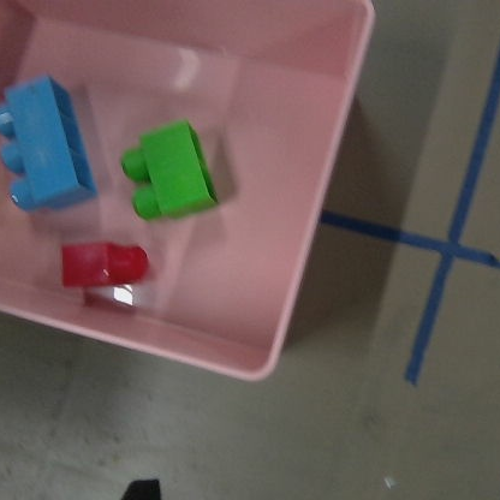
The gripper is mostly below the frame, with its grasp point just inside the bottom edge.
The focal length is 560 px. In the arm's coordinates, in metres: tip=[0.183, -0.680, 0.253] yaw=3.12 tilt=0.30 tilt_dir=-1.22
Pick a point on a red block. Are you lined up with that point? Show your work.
Red block: pixel (96, 263)
Spot straight below the gripper: (346, 425)
Offset right in the image: about -0.173 m
Offset up in the image: about 0.119 m
Image right, in the arm's axes = (cos(yaw), sin(yaw)) = (cos(3.12), sin(3.12)) = (-1.000, 0.022)
Image up, in the arm's axes = (-sin(yaw), cos(yaw)) = (-0.022, -1.000)
Move = offset right * image right + offset up * image up = -0.173 * (-1.000, 0.022) + 0.119 * (-0.022, -1.000) = (0.170, -0.123) m
Goal = tip + move = (0.183, -0.680) + (0.170, -0.123) = (0.353, -0.803) m
Distance to move = sqrt(0.170^2 + (-0.123)^2) = 0.210 m
Lined up (within 0.02 m)? 0.210 >= 0.02, so no
